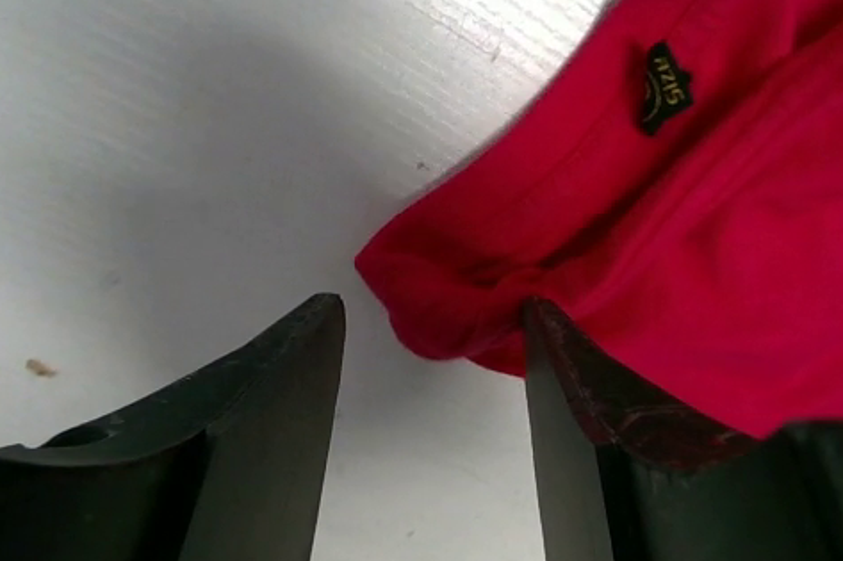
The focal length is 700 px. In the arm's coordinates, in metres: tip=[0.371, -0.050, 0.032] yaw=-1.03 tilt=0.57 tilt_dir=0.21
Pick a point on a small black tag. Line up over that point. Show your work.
Small black tag: at (669, 84)
Where the gripper would land: (420, 287)
Error right in the picture ≈ 0.055 m
Error up in the picture ≈ 0.045 m
Picture right, in the arm's axes = (cos(yaw), sin(yaw)) = (cos(-1.03), sin(-1.03)) = (0.515, -0.857)
Picture up, in the arm's axes = (-sin(yaw), cos(yaw)) = (0.857, 0.515)
Move = error right * picture right + error up * picture up = 0.055 * (0.515, -0.857) + 0.045 * (0.857, 0.515) = (0.067, -0.024) m
Target = tip + move = (0.371, -0.050) + (0.067, -0.024) = (0.438, -0.074) m
Distance to move = sqrt(0.067^2 + (-0.024)^2) = 0.071 m
Lined up to begin with (within 0.02 m)? 0.071 >= 0.02, so no
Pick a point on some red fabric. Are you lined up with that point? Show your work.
Red fabric: at (815, 250)
Where the gripper would land: (420, 287)
Error right in the picture ≈ 0.098 m
Error up in the picture ≈ 0.003 m
Picture right, in the arm's axes = (cos(yaw), sin(yaw)) = (cos(-1.03), sin(-1.03)) = (0.515, -0.857)
Picture up, in the arm's axes = (-sin(yaw), cos(yaw)) = (0.857, 0.515)
Move = error right * picture right + error up * picture up = 0.098 * (0.515, -0.857) + 0.003 * (0.857, 0.515) = (0.053, -0.082) m
Target = tip + move = (0.371, -0.050) + (0.053, -0.082) = (0.424, -0.132) m
Distance to move = sqrt(0.053^2 + (-0.082)^2) = 0.098 m
Lined up (within 0.02 m)? 0.098 >= 0.02, so no
